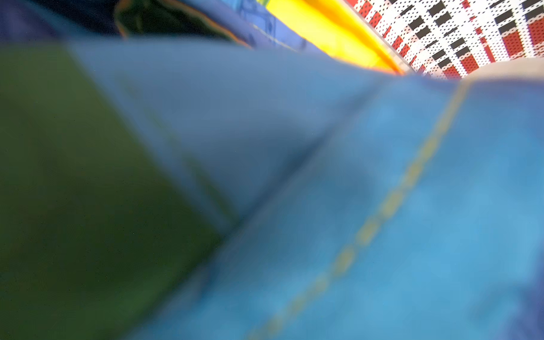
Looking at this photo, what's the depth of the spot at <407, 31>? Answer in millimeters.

Somewhere near 398 millimeters.

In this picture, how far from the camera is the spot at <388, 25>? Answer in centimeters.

It's 38.8 centimeters away.

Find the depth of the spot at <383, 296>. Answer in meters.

Somewhere near 0.072 meters.

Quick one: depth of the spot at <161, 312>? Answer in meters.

Estimated at 0.070 meters.

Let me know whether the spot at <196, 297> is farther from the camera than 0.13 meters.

No

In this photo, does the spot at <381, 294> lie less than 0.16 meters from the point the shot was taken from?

Yes

